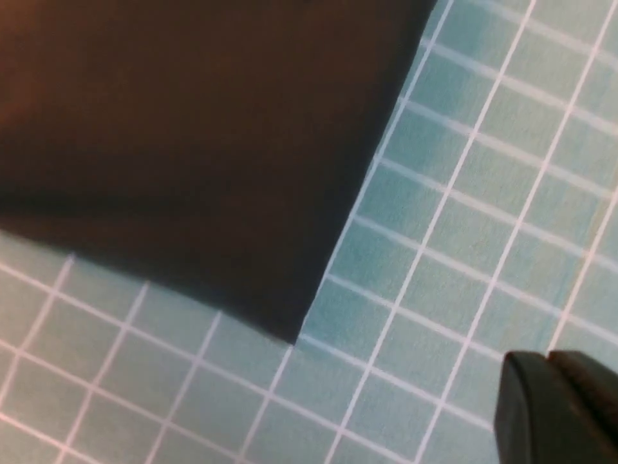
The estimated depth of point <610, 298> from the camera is 14 in.
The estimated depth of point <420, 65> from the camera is 15 in.
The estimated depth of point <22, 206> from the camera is 14 in.
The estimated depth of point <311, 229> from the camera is 14 in.
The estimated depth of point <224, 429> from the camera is 14 in.
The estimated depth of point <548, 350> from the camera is 14 in.
